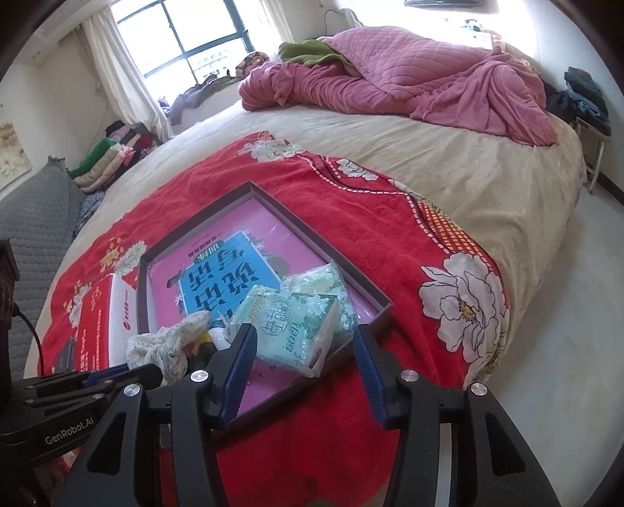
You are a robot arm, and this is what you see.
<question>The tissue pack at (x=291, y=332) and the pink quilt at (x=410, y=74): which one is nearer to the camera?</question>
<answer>The tissue pack, it seems.</answer>
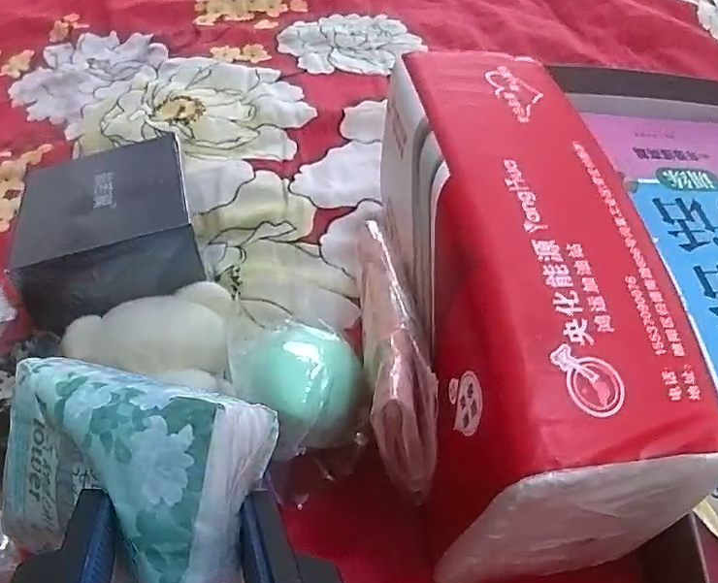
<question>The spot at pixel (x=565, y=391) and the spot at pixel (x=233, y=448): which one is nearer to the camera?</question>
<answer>The spot at pixel (x=233, y=448), it seems.</answer>
